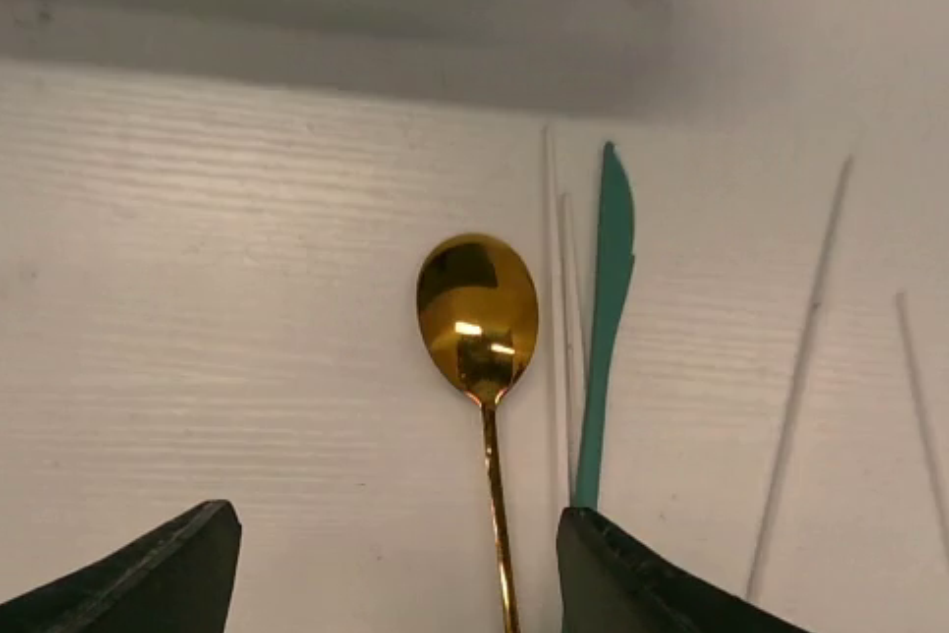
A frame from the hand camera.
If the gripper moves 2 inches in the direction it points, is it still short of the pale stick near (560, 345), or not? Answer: yes
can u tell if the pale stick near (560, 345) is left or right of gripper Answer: right
